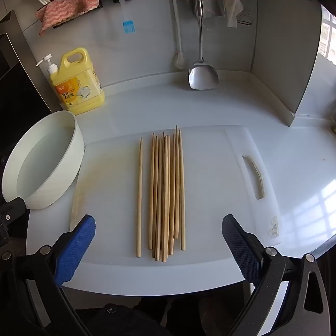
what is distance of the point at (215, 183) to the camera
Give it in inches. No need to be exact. 11 inches
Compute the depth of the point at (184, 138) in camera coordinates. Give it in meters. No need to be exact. 0.33 meters
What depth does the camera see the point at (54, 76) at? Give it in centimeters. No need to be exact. 32 centimeters
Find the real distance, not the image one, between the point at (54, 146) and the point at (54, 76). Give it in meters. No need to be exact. 0.21 meters
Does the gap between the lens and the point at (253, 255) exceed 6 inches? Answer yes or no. No
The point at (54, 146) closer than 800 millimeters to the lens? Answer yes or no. Yes
